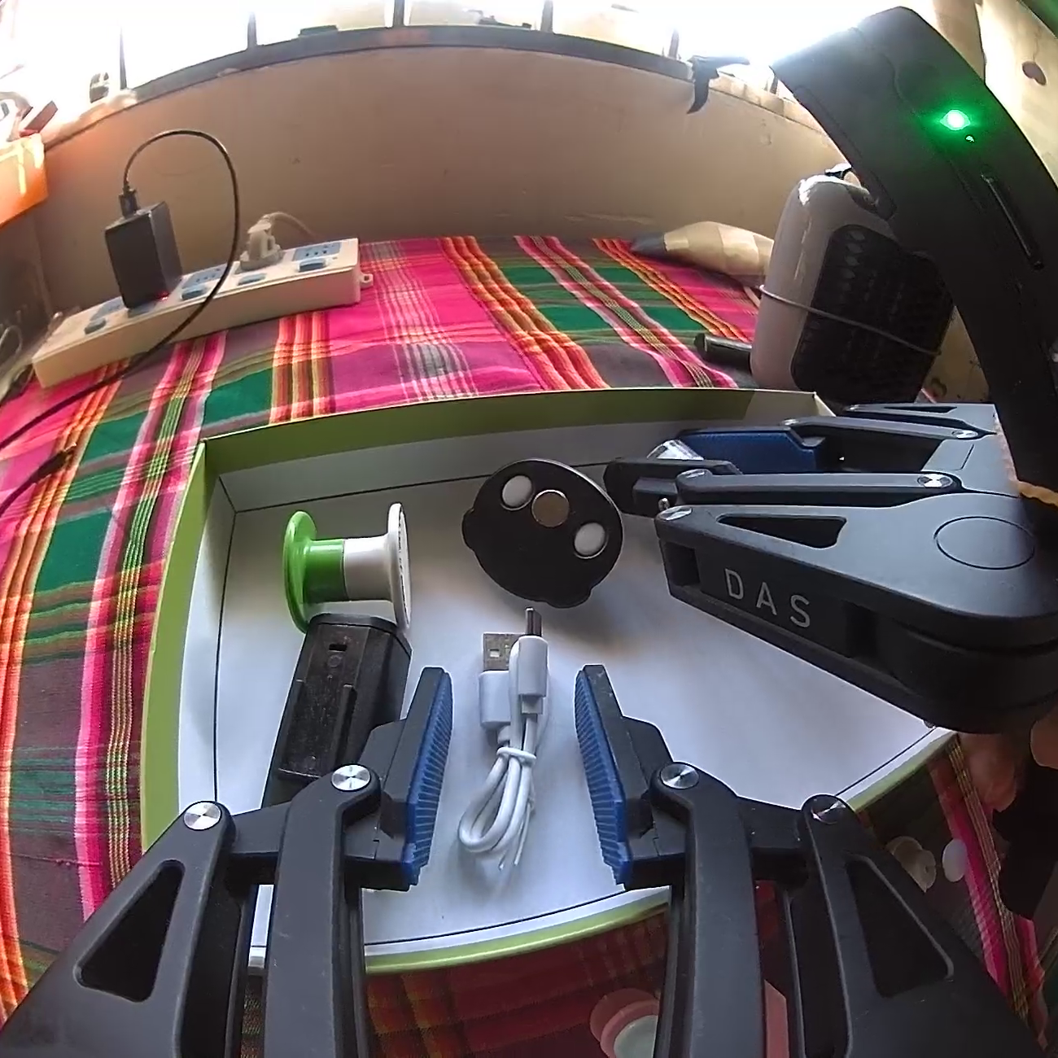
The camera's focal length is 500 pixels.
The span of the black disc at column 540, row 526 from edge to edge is 4.6 cm.
